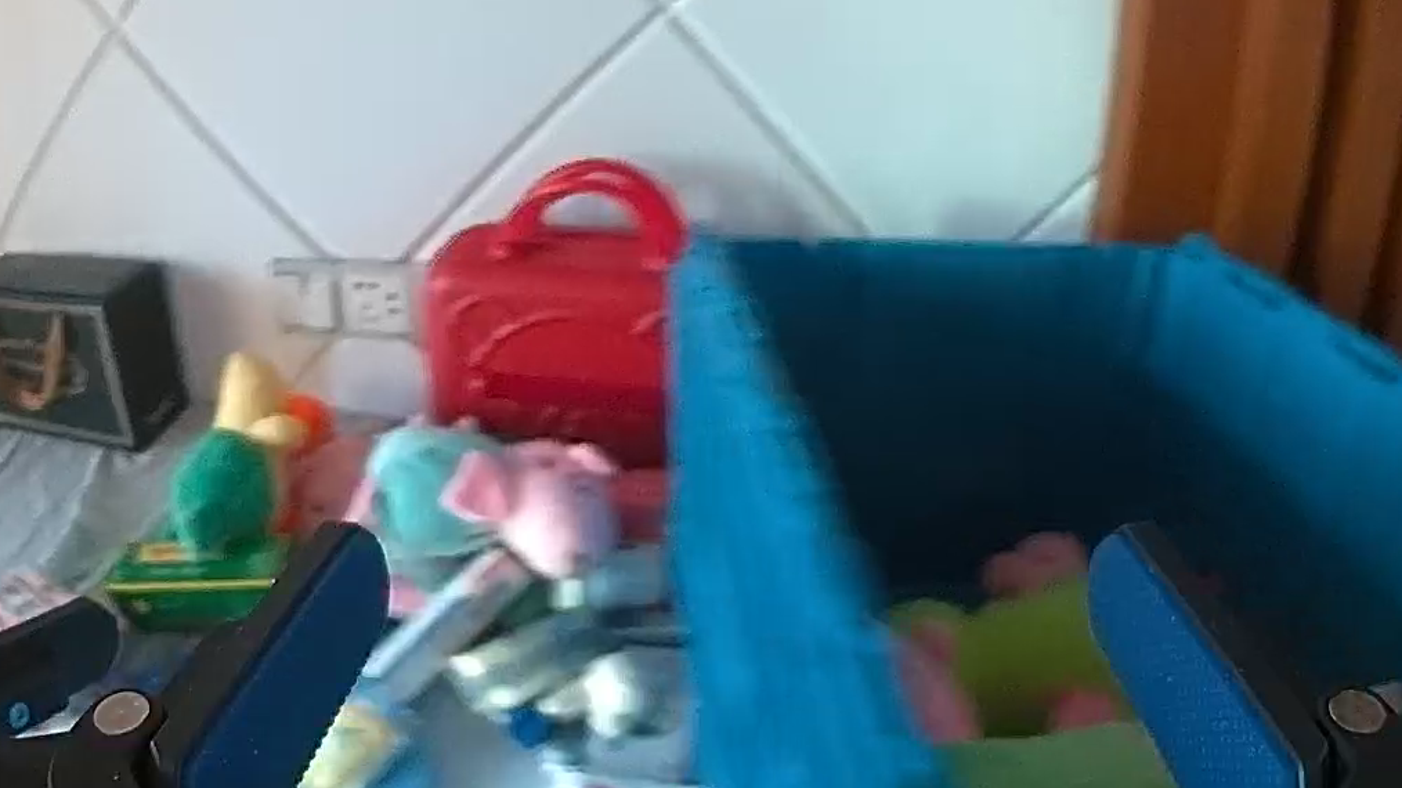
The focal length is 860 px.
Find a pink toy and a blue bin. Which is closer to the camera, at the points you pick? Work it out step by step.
Pink toy: pixel (545, 496), depth ≈ 54.0 cm
Blue bin: pixel (882, 416), depth ≈ 59.8 cm
Comparison: 54.0 < 59.8
Closer: pink toy
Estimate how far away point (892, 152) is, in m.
0.816
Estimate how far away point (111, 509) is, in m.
0.620
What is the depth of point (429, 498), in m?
0.532
